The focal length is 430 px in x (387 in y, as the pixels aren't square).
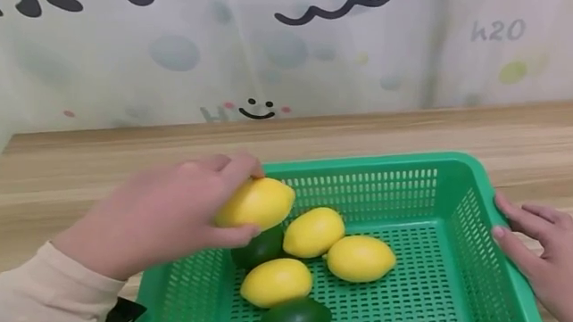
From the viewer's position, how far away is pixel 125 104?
0.703 meters

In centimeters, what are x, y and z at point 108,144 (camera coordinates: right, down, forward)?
(-25.7, -2.3, 71.9)

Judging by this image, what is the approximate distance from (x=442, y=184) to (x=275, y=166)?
20.5 centimetres

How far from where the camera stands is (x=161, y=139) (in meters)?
0.721

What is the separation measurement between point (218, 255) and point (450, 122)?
0.422 meters

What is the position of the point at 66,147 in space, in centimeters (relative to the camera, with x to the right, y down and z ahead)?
(-31.5, -1.8, 72.6)

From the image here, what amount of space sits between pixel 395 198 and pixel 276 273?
183 millimetres

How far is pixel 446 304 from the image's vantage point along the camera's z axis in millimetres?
441

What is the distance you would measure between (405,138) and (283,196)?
316 millimetres

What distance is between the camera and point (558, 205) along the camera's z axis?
20.13 inches

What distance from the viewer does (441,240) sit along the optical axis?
1.636 feet

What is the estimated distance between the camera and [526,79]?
2.064 feet

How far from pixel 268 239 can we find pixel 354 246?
9.8cm

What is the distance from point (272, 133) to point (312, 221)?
0.800 ft

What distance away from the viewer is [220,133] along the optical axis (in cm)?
72.0

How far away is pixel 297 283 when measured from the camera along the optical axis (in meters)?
0.457

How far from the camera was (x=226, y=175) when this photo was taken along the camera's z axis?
13.91 inches

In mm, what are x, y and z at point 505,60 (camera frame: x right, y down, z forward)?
(331, -172, 611)
